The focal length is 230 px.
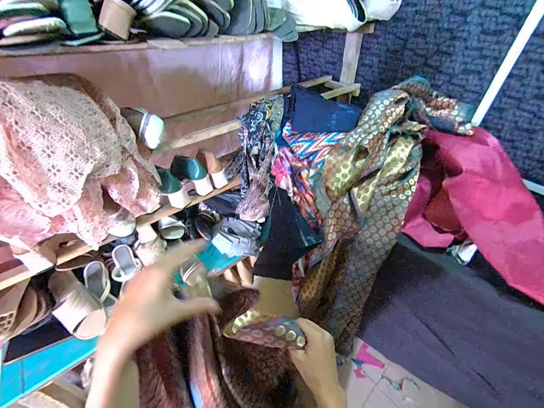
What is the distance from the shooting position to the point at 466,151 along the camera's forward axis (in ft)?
2.088

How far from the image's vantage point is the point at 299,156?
0.662 meters

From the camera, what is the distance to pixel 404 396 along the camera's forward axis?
1.035 m

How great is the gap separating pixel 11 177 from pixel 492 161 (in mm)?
1044

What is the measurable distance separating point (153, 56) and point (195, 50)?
189 millimetres

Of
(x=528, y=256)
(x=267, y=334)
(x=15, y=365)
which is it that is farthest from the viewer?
(x=15, y=365)

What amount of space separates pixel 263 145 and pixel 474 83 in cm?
79.6

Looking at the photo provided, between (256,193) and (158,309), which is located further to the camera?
(256,193)

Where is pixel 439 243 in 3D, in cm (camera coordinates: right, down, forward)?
(41.2, 9.7, 57.4)

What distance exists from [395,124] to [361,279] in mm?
469

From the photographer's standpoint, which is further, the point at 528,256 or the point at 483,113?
the point at 483,113

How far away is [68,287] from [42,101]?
1.918 feet

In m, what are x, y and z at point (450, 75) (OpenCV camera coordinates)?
(0.649, -0.467, 0.847)

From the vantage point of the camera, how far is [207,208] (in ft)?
3.155

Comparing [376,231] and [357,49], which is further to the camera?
[357,49]

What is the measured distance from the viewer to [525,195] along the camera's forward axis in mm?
590

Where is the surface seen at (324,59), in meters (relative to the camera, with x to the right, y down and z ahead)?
(0.277, -0.756, 1.222)

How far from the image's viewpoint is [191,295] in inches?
12.30

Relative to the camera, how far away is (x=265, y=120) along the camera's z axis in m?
0.754

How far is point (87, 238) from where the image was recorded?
507 millimetres

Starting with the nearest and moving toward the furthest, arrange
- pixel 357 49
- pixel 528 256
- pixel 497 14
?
pixel 528 256, pixel 497 14, pixel 357 49

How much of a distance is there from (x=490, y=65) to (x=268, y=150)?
0.803 meters

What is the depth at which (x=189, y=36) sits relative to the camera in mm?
548
